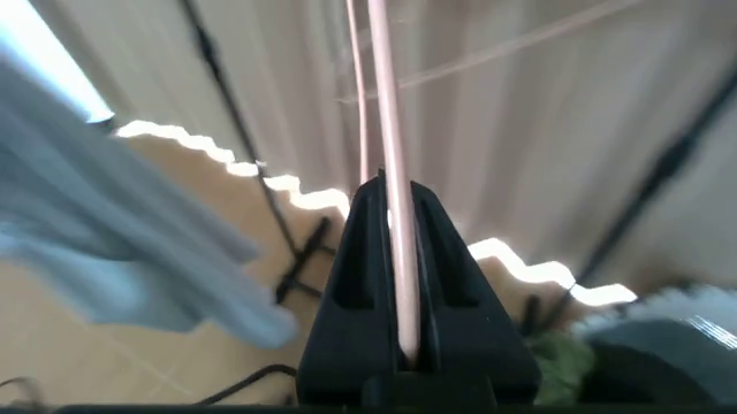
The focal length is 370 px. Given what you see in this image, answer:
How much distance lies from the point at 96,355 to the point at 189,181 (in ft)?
2.02

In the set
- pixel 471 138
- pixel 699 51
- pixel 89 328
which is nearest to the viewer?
pixel 699 51

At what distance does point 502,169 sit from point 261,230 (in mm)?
774

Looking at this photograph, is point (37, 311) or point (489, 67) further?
point (37, 311)

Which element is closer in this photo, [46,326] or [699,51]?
[699,51]

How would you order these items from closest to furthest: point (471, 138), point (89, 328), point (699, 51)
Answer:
point (699, 51) < point (471, 138) < point (89, 328)

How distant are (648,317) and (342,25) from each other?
32.75 inches

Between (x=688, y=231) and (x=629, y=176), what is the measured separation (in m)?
0.22

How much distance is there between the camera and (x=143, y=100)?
116.9cm

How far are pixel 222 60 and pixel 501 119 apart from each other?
2.136 feet

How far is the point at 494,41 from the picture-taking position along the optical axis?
624 mm

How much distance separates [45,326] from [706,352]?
1.73 m

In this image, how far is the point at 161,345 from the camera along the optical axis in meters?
1.10

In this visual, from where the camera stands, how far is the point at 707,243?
2.722 feet

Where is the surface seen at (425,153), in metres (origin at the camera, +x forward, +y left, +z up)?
(0.927, -0.140, 0.137)

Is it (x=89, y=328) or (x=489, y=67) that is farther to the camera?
(x=89, y=328)

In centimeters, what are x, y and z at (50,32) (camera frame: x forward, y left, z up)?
(104.8, 90.2, 50.1)

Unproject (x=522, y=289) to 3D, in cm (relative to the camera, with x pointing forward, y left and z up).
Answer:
(108.6, -44.3, -23.1)

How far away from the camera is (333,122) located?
37.07 inches

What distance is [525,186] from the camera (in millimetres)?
900

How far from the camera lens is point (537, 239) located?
1.04 meters

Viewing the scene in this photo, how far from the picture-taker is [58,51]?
1099mm

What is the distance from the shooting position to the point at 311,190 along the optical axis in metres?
1.28
